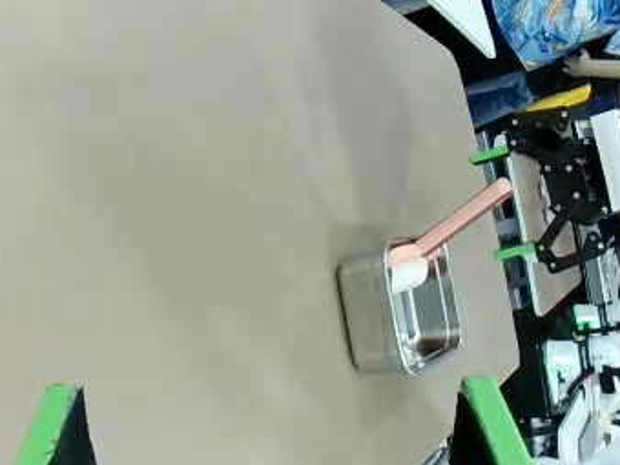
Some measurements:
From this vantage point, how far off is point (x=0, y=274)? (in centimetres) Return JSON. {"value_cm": 30.7}
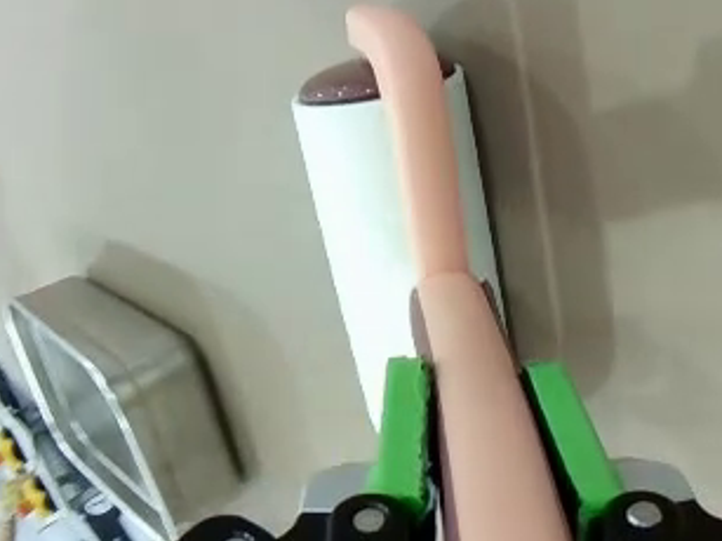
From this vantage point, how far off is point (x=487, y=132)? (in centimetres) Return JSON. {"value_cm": 22.7}
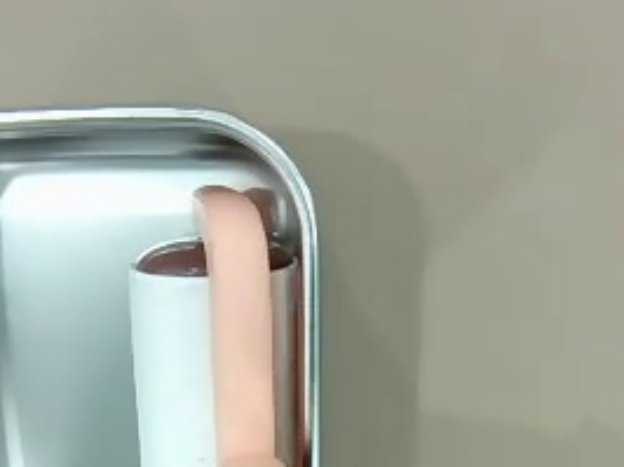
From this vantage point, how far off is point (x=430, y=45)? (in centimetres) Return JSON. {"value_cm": 23.3}
